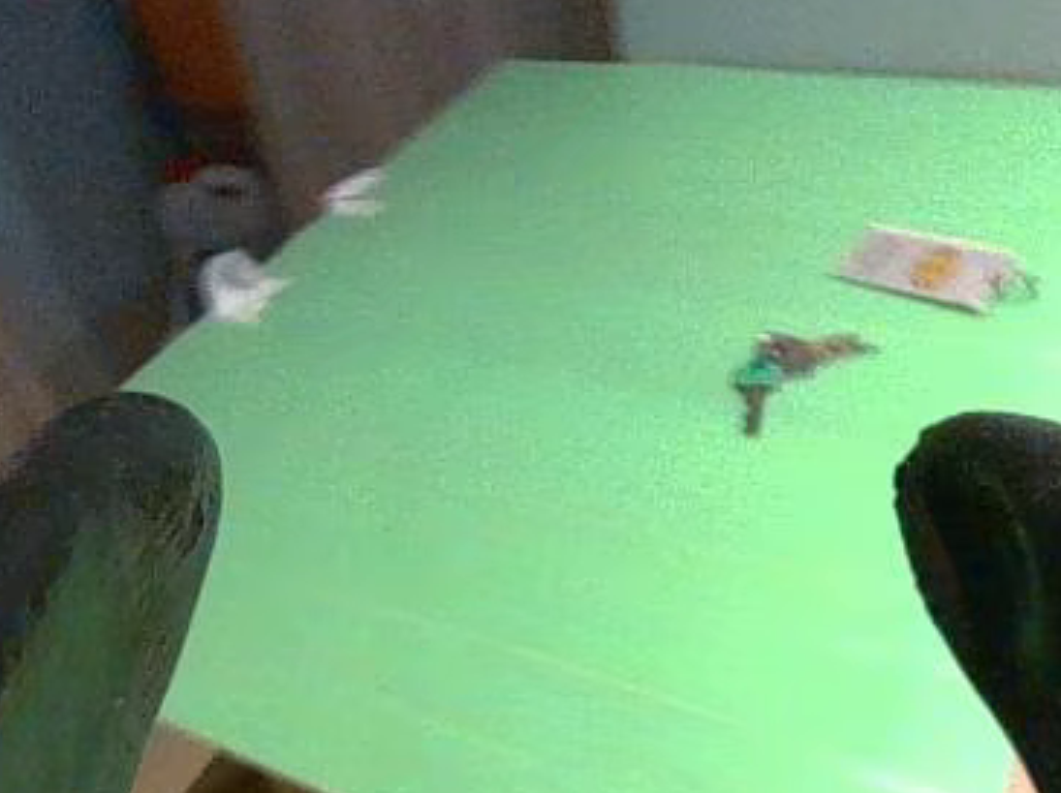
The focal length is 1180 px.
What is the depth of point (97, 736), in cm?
7.5
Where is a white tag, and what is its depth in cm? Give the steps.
Pixel: (917, 265)
Opposite edges: (856, 248), (1012, 285)
Apparent span = sqrt((1012 - 856)**2 + (285 - 248)**2) = 160 px
Real span ~ 7.3 cm
Distance from the camera = focal length * real span / apparent span = 1180 * 7.3 / 160 = 53.8 cm
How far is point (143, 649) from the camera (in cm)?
8.3
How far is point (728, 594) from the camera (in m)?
0.441
